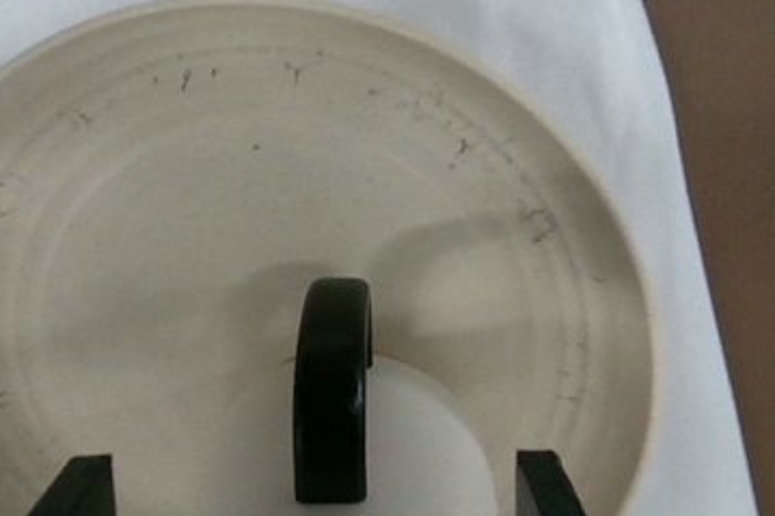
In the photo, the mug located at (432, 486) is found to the right of the gripper.
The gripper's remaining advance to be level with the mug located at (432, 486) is three centimetres.
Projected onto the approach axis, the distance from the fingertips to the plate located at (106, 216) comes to nine centimetres.
